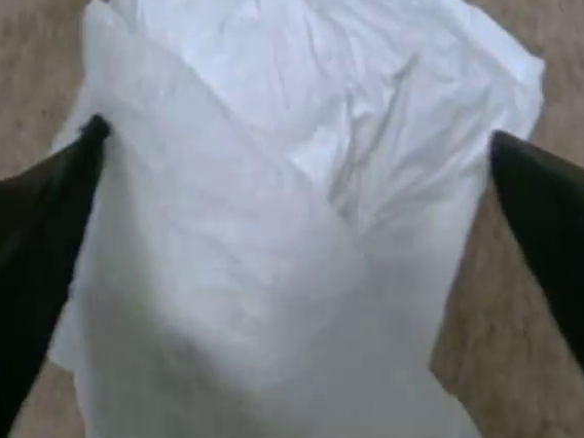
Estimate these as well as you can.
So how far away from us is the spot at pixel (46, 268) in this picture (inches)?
4 in
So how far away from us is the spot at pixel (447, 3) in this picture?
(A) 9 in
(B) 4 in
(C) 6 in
C
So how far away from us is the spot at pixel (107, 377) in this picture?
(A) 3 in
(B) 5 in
B
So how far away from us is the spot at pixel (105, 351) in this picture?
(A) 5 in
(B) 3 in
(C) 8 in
A
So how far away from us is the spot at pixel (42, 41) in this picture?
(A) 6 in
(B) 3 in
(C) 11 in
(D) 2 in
A
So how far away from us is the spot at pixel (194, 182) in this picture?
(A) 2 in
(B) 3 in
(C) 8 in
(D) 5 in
D
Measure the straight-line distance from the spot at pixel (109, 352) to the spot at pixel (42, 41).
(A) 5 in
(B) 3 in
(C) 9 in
B
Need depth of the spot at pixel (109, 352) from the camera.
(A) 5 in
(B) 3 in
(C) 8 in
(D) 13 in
A
